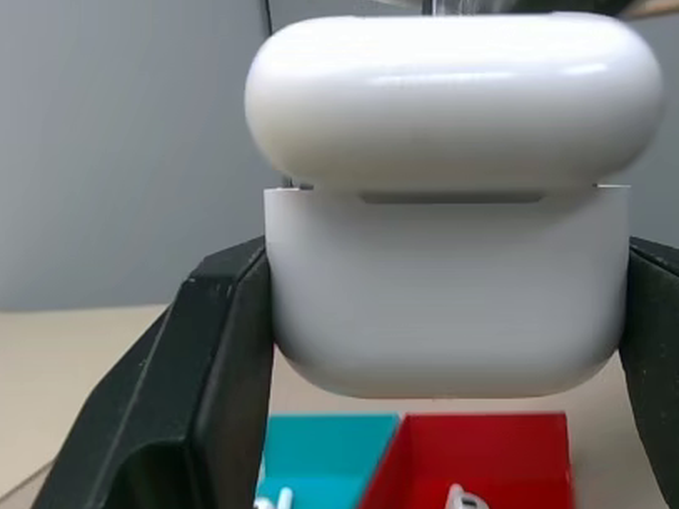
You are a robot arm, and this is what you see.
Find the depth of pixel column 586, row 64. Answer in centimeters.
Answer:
Pixel column 586, row 64 sits about 6.8 centimeters away.
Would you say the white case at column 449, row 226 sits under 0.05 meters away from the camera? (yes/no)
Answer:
no
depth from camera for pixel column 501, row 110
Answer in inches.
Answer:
It's 2.7 inches away.
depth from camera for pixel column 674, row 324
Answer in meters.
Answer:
Roughly 0.075 meters from the viewpoint.
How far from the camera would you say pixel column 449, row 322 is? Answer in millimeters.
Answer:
86 millimeters or so.
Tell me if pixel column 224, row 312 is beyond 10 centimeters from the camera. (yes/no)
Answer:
no
